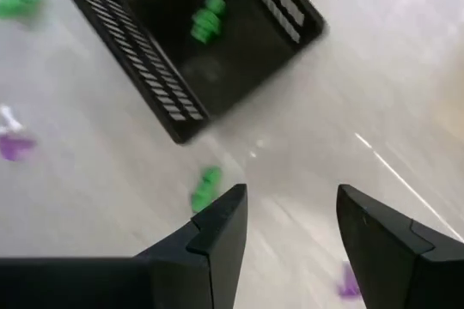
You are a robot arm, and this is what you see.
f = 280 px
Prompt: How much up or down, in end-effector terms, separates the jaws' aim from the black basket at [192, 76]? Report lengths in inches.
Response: up 1.3

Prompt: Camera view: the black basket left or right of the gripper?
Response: left

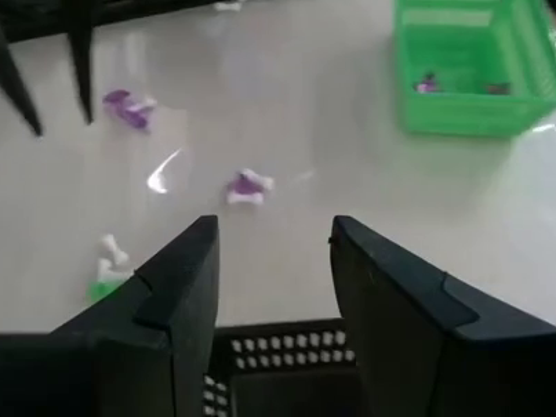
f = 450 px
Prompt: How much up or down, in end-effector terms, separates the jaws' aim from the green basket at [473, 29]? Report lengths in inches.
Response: up 1.1

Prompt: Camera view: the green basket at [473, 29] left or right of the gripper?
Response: right

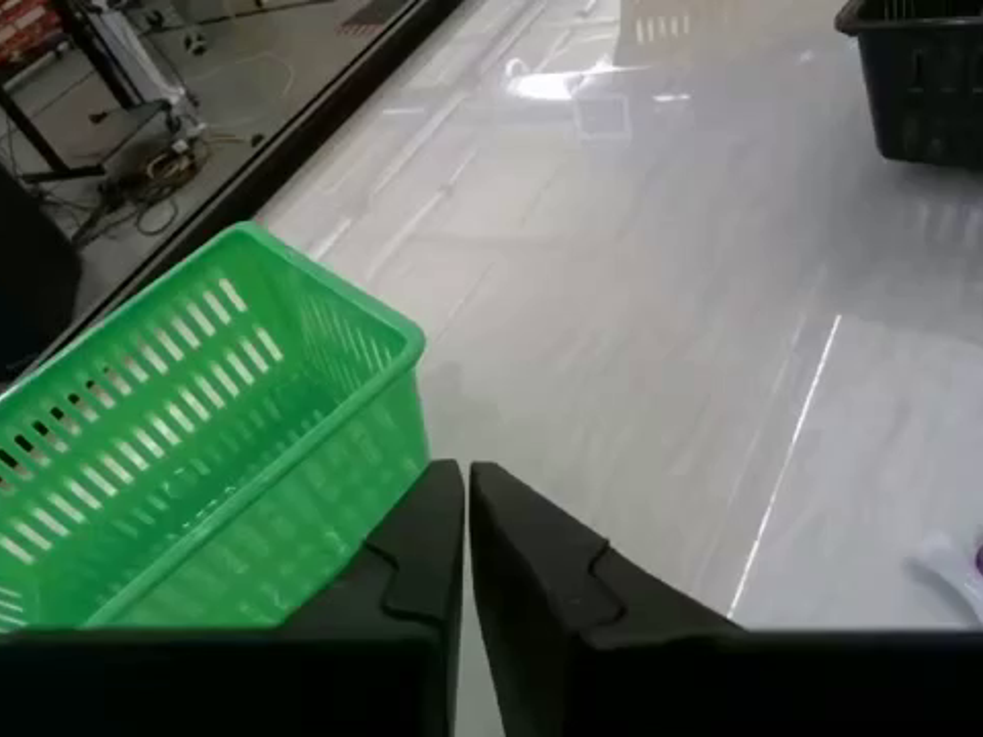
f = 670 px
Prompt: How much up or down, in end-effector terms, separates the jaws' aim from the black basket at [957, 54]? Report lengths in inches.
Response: up 3.0

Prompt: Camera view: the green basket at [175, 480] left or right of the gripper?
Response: left

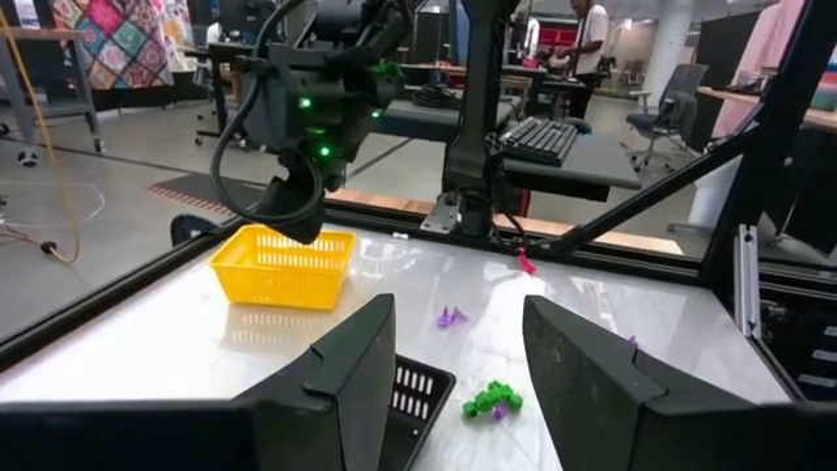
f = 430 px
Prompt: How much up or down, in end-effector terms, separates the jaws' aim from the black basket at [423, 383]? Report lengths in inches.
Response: down 6.9

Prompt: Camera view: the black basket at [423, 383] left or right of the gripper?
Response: left

